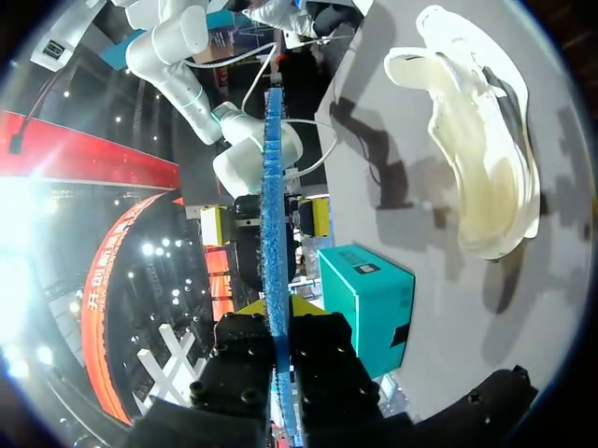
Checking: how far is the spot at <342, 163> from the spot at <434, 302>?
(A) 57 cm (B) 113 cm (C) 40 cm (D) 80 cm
(A) 57 cm
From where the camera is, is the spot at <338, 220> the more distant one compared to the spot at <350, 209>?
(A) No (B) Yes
(B) Yes
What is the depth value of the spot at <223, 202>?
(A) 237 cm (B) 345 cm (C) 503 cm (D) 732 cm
(A) 237 cm
